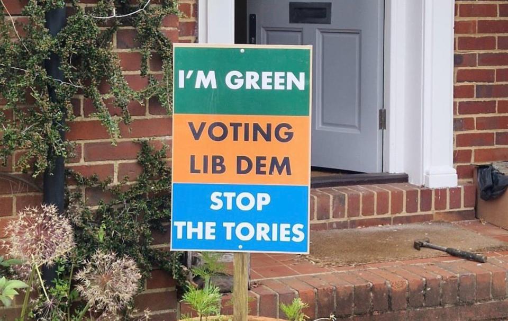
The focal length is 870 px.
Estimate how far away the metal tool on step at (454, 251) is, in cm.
455.1
